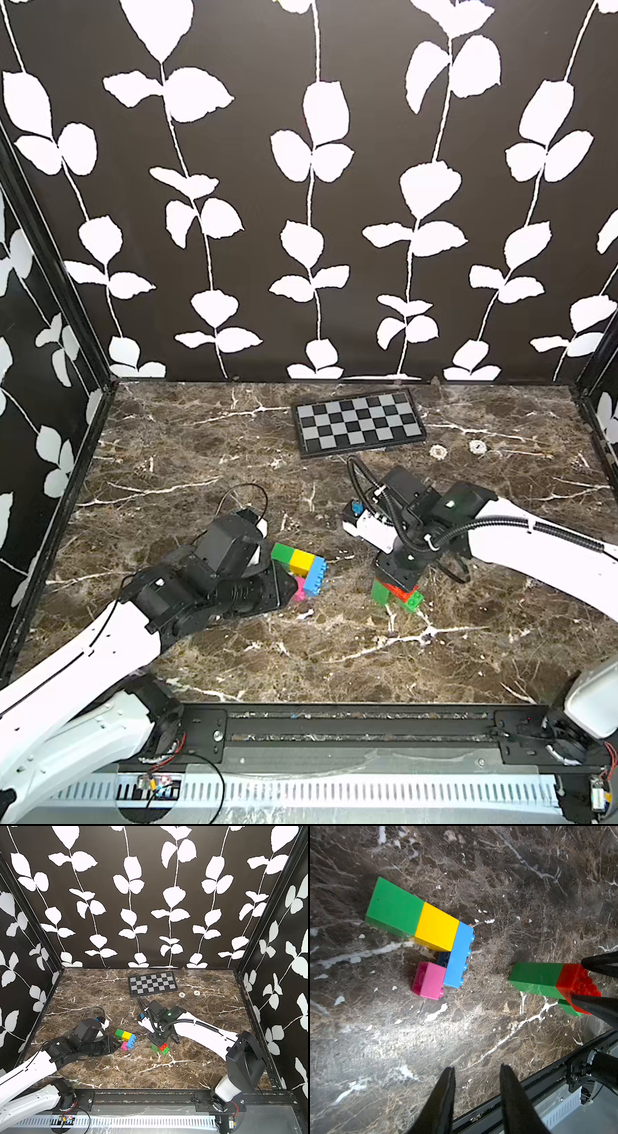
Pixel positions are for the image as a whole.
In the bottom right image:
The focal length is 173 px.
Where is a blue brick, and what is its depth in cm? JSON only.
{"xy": [459, 956], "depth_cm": 18.1}
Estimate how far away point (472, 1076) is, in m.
0.238
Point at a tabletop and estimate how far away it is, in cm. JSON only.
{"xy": [339, 1039], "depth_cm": 15.5}
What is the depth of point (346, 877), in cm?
15.1
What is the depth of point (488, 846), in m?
0.231
